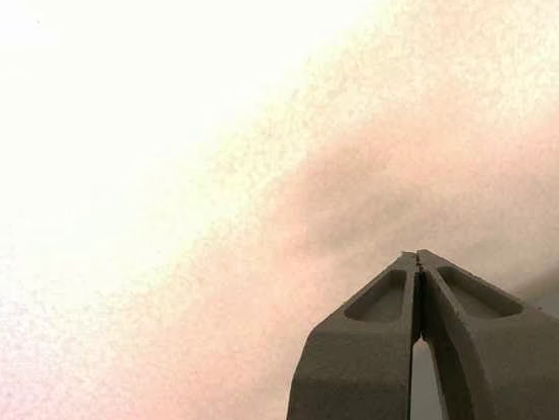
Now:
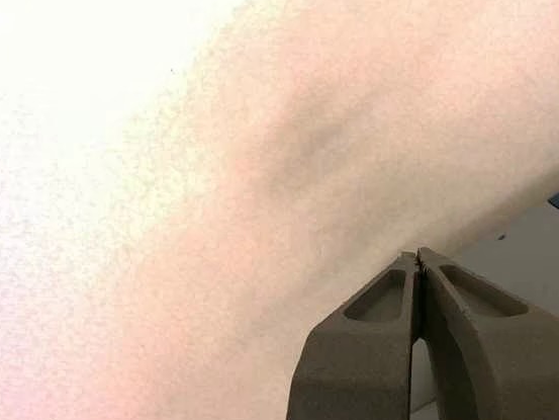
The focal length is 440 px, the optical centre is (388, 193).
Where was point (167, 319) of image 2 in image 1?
[220, 350]
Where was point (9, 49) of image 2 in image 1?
[138, 101]
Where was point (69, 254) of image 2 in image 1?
[145, 280]
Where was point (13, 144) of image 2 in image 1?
[121, 178]
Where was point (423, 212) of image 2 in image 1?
hidden
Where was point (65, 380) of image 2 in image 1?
[114, 398]
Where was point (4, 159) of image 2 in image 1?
[110, 190]
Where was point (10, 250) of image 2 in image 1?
[95, 270]
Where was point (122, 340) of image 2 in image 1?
[175, 366]
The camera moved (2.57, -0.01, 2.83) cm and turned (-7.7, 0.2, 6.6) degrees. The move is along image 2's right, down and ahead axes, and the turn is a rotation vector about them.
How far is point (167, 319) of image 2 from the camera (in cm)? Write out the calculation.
Same point in image 1: (220, 350)
Lens distortion: small
Corrected for the turn = (220, 350) rotated by (7.7, -0.2, -6.6) degrees = (240, 304)
Parallax in x = 240 - 167 = 73 px
Pixels from centre = 240 - 388 = -148 px
Depth = (focal length · move right - pixels from centre · move ahead) / parallax = (440 · 2.57 - (-148) · 2.83) / 73 = (1130.8 - (-418.84)) / 73 = 1549.64 / 73 = 21.2 cm
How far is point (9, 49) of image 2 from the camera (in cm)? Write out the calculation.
Same point in image 1: (138, 101)
Lens distortion: small
Corrected for the turn = (138, 101) rotated by (7.7, -0.2, -6.6) degrees = (115, 68)
Parallax in x = 115 - 9 = 106 px
Pixels from centre = 115 - 388 = -273 px
Depth = (focal length · move right - pixels from centre · move ahead) / parallax = (440 · 2.57 - (-273) · 2.83) / 106 = (1130.8 - (-772.59)) / 106 = 1903.39 / 106 = 18.0 cm
